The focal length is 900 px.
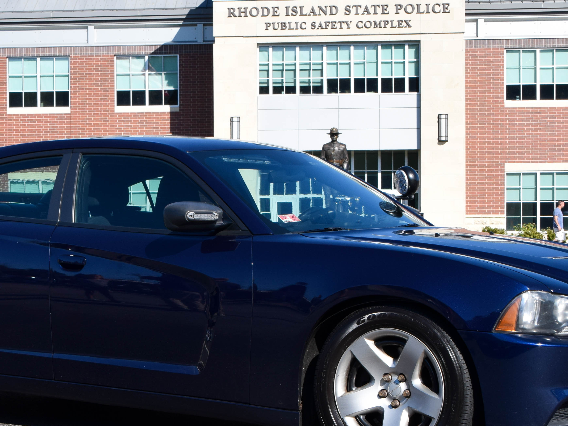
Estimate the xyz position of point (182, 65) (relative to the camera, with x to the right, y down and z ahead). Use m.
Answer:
(-3.26, -4.76, 29.15)

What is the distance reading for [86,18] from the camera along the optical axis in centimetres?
2913

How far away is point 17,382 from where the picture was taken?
4737 millimetres

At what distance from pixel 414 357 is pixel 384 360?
0.14m

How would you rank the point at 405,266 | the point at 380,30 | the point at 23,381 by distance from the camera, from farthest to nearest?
1. the point at 380,30
2. the point at 23,381
3. the point at 405,266

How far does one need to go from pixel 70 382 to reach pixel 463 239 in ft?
6.85

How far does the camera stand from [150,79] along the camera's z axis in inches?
1158

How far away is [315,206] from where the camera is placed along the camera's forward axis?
4.63m

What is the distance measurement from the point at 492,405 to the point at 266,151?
2007mm

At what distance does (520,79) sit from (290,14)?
7.54 metres

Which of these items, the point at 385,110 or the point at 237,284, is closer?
the point at 237,284

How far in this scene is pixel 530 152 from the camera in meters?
28.4

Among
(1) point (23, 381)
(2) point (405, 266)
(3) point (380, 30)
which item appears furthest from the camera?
(3) point (380, 30)

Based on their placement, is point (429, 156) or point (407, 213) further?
point (429, 156)

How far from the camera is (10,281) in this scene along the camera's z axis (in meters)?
4.71

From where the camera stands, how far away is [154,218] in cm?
455

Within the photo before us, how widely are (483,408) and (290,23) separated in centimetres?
2380

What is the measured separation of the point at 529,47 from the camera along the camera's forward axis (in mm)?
28230

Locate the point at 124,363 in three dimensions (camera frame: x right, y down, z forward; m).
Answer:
(-0.78, 0.74, 4.41)

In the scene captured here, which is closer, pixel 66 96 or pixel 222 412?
pixel 222 412

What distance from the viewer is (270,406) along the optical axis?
4110 mm

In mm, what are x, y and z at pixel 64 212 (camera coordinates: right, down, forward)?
(-1161, -2, 4765)

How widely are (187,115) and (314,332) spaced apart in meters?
25.7
